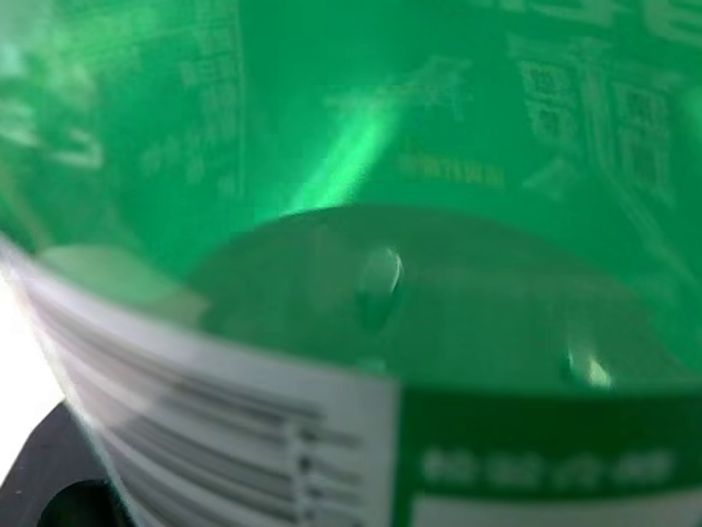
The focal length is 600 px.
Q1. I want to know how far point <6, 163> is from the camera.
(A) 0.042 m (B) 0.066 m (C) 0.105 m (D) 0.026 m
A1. (C) 0.105 m

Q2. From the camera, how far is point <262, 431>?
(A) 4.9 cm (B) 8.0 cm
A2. (A) 4.9 cm

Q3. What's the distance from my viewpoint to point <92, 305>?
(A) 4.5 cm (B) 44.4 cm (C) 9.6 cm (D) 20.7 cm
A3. (A) 4.5 cm

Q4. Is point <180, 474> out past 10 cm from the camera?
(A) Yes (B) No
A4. (B) No

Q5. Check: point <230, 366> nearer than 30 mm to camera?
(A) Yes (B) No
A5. (B) No

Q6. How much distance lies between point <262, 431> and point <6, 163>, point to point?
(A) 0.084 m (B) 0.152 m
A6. (A) 0.084 m

